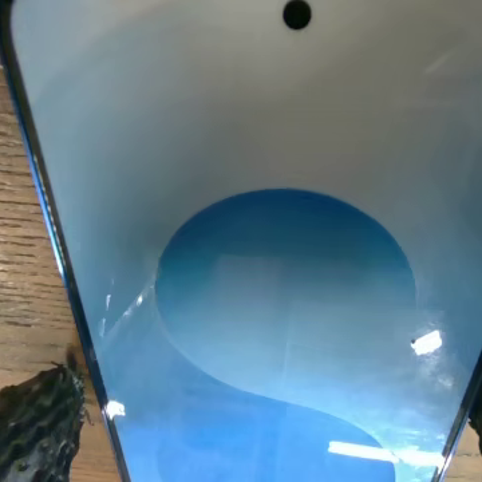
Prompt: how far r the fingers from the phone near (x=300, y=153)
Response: 5.7 cm

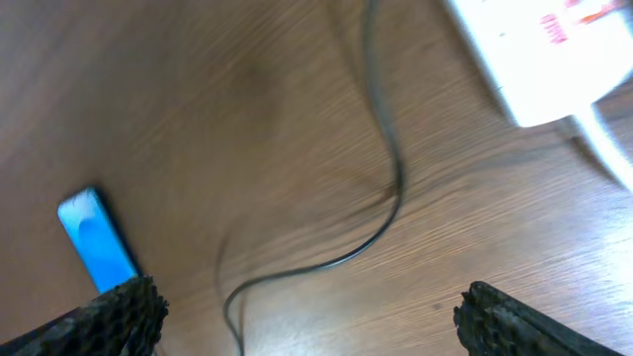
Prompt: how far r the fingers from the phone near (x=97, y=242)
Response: 35.7 cm

